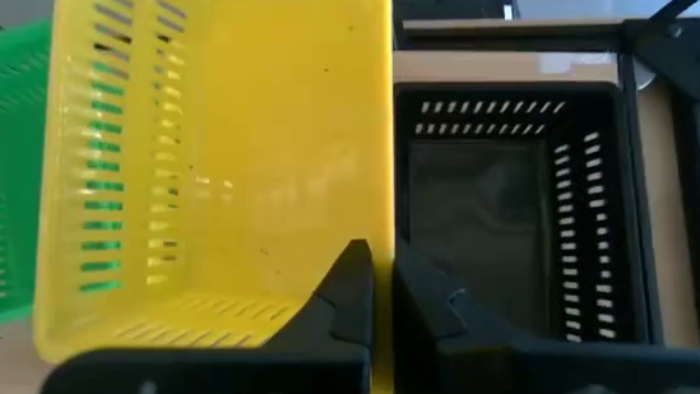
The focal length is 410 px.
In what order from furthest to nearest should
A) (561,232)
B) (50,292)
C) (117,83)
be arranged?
(561,232), (117,83), (50,292)

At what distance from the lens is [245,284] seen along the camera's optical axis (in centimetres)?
16.5

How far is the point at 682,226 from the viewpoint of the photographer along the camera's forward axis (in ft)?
0.917

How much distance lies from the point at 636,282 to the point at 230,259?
187mm

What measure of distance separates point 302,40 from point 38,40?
179mm

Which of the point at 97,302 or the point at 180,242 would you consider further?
the point at 180,242

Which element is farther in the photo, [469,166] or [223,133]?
[469,166]

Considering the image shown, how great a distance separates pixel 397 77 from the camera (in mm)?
276

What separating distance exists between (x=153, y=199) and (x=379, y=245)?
109 mm

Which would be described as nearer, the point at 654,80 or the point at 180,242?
the point at 180,242

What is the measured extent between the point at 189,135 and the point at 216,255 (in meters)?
0.052

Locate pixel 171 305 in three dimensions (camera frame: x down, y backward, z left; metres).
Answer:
(0.042, -0.156, 0.070)

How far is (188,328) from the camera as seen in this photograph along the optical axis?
13.7 cm

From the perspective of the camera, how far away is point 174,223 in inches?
6.55

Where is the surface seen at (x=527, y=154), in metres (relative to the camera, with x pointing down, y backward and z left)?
(-0.027, -0.267, -0.112)

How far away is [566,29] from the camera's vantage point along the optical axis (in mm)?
304

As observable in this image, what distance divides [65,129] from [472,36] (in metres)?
0.274

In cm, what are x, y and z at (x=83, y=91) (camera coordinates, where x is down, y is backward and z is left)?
(-3.6, -13.3, 9.1)

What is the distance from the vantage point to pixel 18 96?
10.38 inches

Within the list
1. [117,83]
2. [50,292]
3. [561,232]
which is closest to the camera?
[50,292]

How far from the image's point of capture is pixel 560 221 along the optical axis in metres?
0.251

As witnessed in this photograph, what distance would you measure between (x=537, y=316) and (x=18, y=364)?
0.357 m

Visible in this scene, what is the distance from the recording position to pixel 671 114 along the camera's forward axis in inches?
11.59
